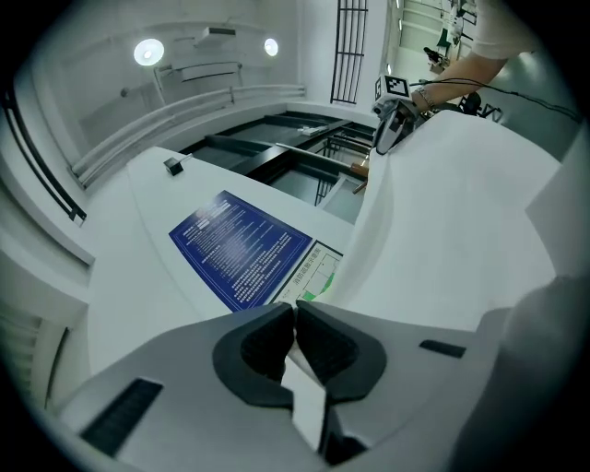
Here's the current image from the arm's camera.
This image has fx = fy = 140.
the depth at the point at (x=248, y=286)? In m, please. Just the number.
0.347

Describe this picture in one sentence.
A fisheye view past a pair of gripper jaws shows a white room with a blue sign covered in white text, round ceiling lights, and a person's arm near another device at the upper right.

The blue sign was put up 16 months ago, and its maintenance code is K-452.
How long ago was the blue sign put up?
The blue sign was put up 16 months ago.

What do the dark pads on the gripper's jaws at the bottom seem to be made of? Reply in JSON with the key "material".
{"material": "black rubber or plastic"}

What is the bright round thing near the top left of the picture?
It is a ceiling light that is switched on.

what depth is the point at (x=173, y=215) at
In m, please. Just the number.
0.499

